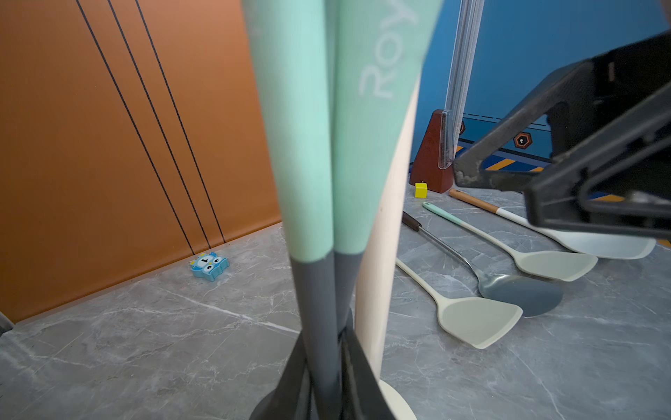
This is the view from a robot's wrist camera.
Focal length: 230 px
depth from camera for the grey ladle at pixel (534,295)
Approximately 35.7 cm.

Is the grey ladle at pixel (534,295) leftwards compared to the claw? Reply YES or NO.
NO.

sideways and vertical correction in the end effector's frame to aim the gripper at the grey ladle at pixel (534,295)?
Right: 31.5 cm, down: 18.7 cm.

